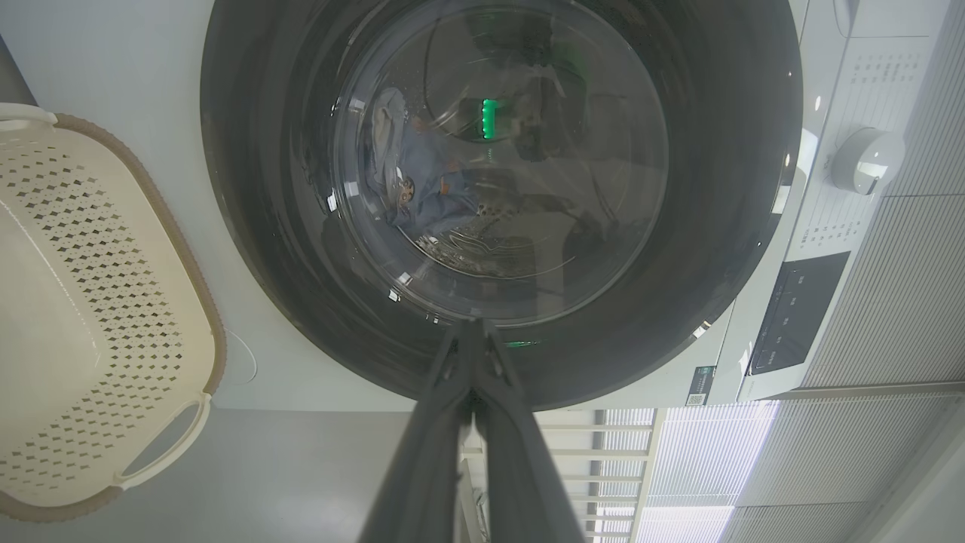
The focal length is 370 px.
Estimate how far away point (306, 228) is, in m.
0.334
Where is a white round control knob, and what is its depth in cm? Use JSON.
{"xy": [866, 159], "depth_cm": 29.4}
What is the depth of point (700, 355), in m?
0.414
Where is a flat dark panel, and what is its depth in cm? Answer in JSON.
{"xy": [791, 317], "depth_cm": 39.4}
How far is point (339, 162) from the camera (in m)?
0.337
